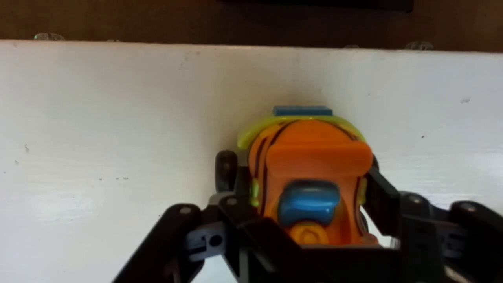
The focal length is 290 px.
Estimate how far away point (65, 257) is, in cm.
19.2
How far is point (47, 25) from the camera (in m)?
0.833
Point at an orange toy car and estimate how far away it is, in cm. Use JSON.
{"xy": [301, 180], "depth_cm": 13.7}
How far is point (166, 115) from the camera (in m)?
0.172
